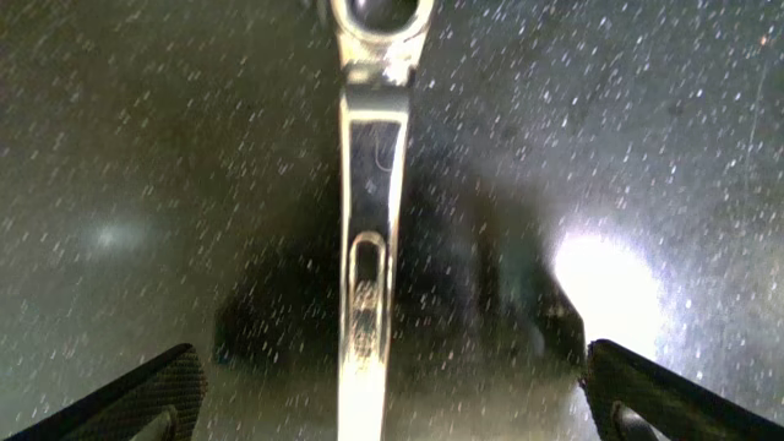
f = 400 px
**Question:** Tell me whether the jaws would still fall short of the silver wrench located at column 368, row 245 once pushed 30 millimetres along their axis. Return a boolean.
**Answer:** False

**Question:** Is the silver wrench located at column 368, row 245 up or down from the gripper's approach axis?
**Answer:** Up

